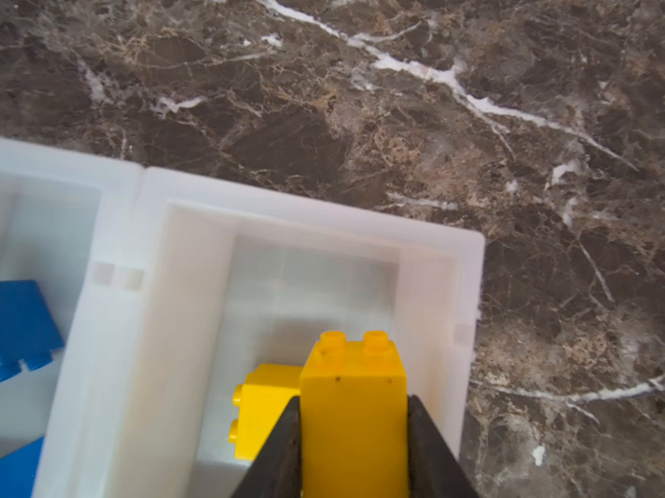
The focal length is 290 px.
Looking through the camera, the surface at [374, 305] is about 17.5 cm away.
The difference in camera distance, the surface at [587, 209] minus the surface at [276, 447], is 11.3 cm.
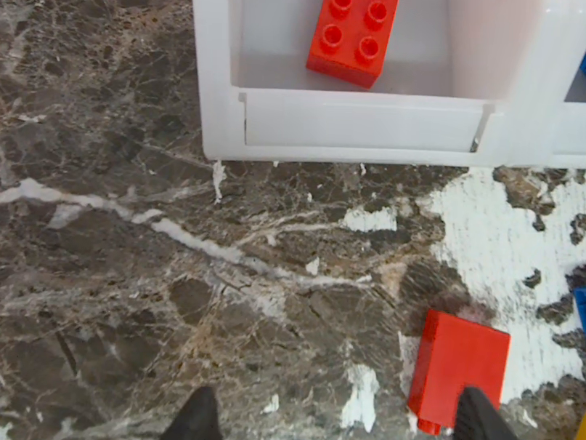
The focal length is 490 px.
Looking through the camera, the surface at [54, 429] is about 20.6 cm away.
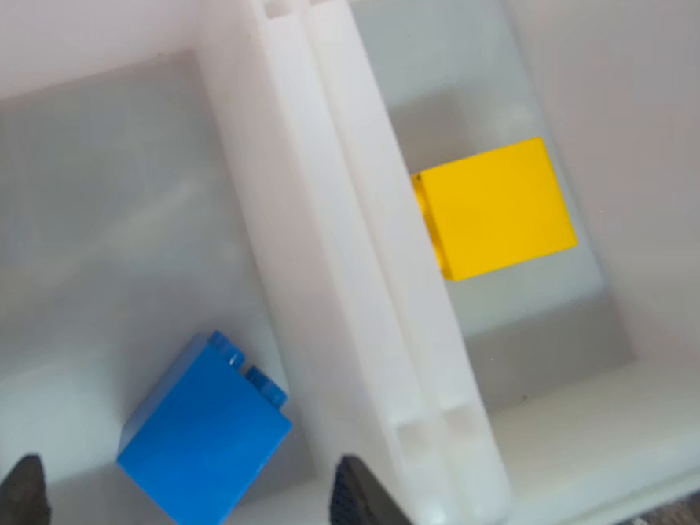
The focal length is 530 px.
Looking through the camera, the surface at [67, 9] is about 11.9 cm away.
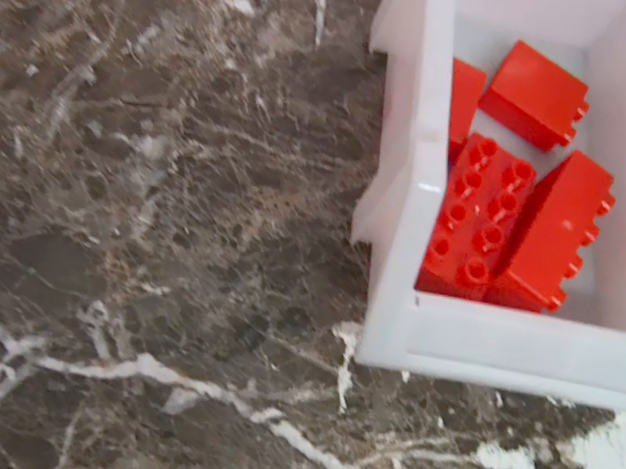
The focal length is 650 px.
Looking through the camera, the surface at [596, 447] is about 26.2 cm away.
